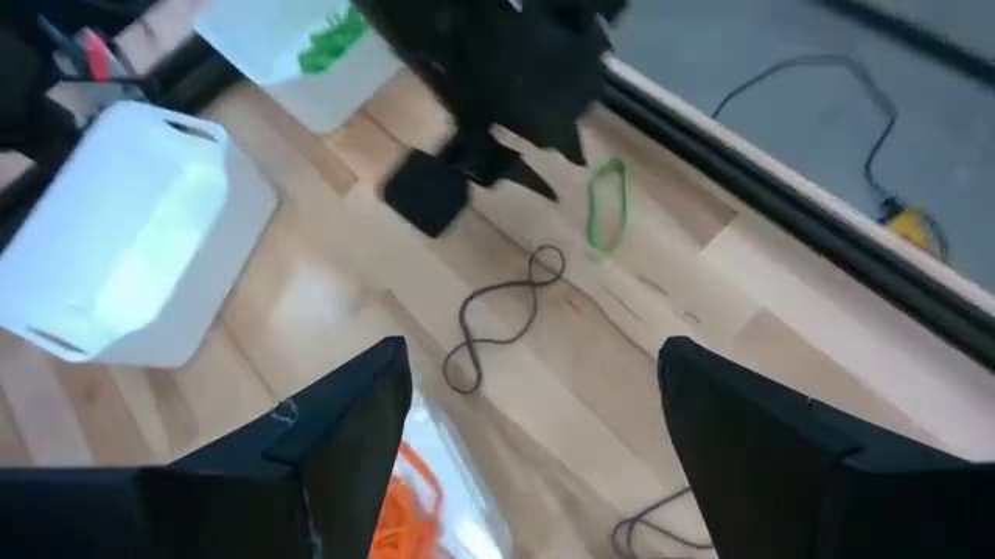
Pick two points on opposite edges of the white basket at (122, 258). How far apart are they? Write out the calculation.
True size ≈ 15.6 cm
Opposite edges: (46, 191), (227, 291)
Size in the image = sqrt((227 - 46)^2 + (291 - 191)^2) = 207 px
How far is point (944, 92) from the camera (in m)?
1.230
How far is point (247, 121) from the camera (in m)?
0.494
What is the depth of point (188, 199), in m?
0.467
